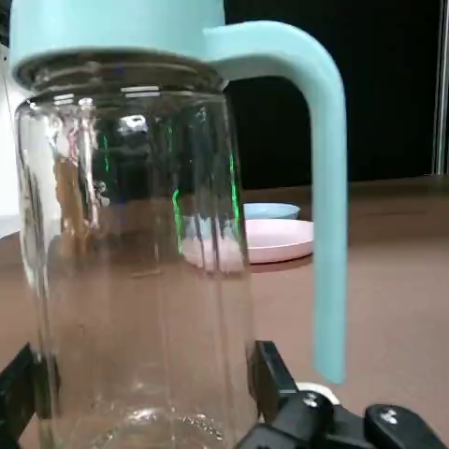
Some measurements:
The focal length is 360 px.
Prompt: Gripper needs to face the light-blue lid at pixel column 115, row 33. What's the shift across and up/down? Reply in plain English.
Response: Translate 0.2 inches left and 4.3 inches up.

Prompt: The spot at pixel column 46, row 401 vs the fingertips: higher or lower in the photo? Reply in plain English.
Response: In the photo, the spot at pixel column 46, row 401 appears lower than the fingertips.

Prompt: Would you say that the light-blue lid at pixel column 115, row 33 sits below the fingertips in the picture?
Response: No.

